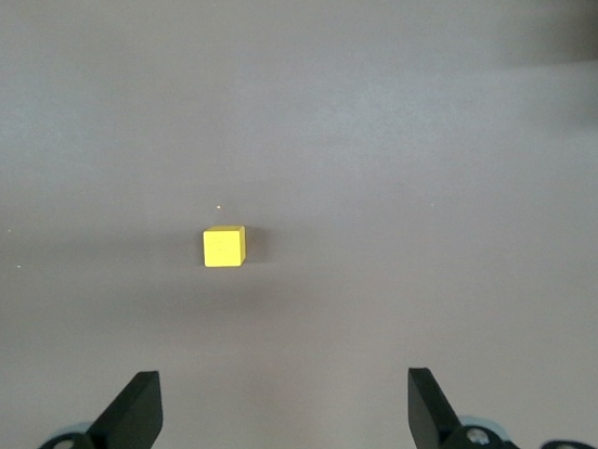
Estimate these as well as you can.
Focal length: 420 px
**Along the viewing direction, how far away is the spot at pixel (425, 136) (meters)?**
0.591 meters

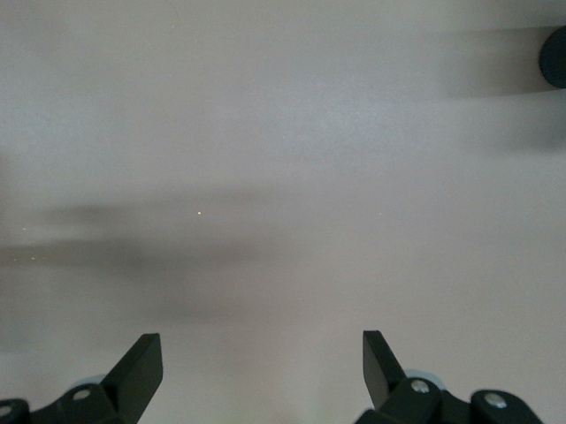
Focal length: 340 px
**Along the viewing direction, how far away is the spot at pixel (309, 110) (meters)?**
0.556 meters

